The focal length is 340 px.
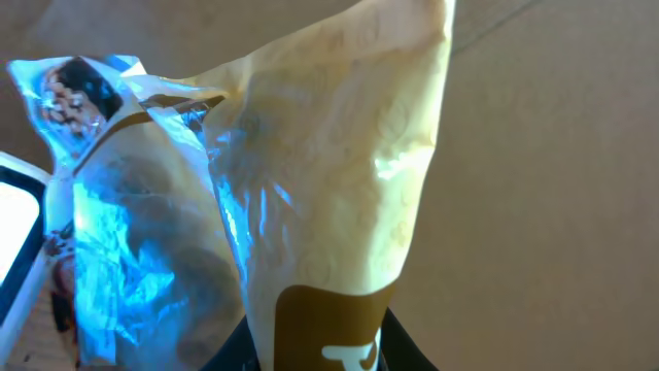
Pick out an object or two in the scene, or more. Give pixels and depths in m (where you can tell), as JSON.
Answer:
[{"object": "packet", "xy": [340, 155]}, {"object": "scanner", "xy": [15, 237], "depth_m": 0.139}]

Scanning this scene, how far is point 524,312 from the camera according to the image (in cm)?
37.1

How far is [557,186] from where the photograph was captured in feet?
0.840

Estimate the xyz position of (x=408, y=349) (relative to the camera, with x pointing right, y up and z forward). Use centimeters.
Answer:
(1.5, -3.0, 6.1)

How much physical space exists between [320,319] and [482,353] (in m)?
0.457

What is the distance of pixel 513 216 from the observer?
0.896 feet

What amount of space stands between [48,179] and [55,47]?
7.0 cm

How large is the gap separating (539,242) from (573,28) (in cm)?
18.7

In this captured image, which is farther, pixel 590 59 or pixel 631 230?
pixel 631 230

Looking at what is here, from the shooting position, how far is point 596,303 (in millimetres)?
374

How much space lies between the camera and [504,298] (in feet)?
1.144

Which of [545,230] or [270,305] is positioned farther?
[545,230]

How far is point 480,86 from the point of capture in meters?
0.201

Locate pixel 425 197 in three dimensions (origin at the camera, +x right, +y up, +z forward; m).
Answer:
(0.075, -0.010, 0.252)

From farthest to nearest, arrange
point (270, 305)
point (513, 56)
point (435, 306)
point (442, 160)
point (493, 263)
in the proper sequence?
point (435, 306), point (493, 263), point (442, 160), point (513, 56), point (270, 305)

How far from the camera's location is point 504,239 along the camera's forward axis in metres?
0.290

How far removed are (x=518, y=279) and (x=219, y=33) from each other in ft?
1.113

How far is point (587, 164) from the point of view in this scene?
0.246m
